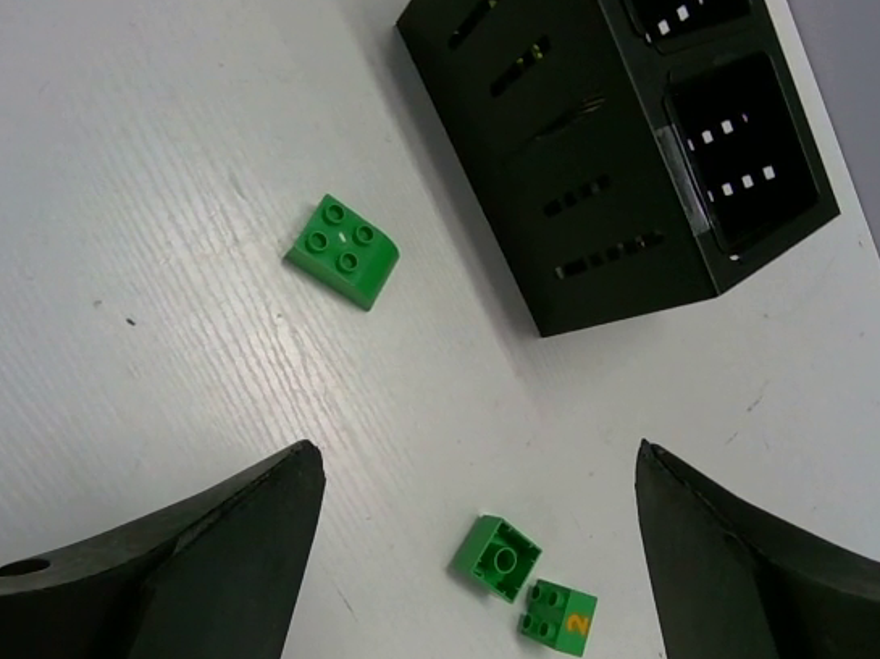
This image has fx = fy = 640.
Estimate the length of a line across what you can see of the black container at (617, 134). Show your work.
Actual size ≈ 16.7 cm
Edge pixels: (466, 173), (792, 75)
Apparent size = sqrt((792 - 466)^2 + (173 - 75)^2) = 340 px
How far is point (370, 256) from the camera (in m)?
0.300
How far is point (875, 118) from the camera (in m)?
0.519
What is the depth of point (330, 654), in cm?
29.5
